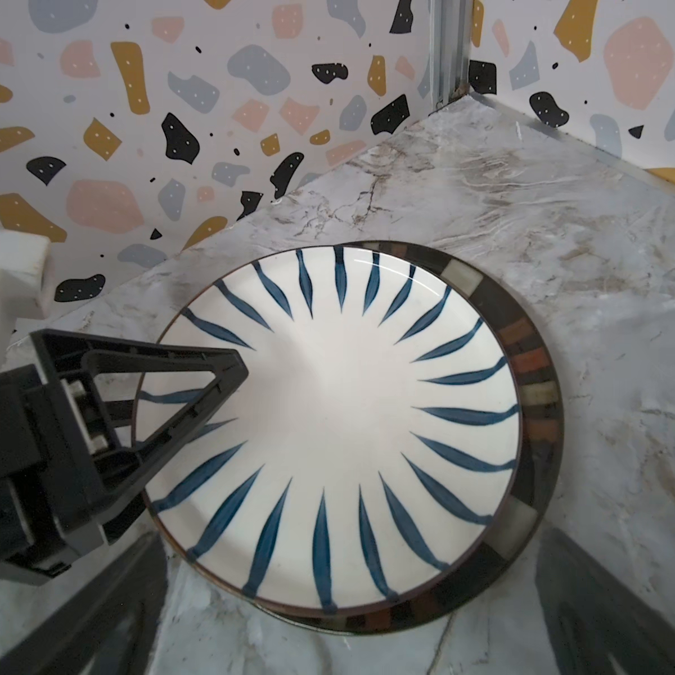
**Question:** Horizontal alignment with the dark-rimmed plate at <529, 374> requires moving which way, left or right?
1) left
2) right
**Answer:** 2

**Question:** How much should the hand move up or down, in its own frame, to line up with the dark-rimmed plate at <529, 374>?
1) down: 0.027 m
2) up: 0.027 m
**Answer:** 1

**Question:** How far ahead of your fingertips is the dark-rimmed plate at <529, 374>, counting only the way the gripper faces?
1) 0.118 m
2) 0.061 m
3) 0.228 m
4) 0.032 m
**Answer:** 1

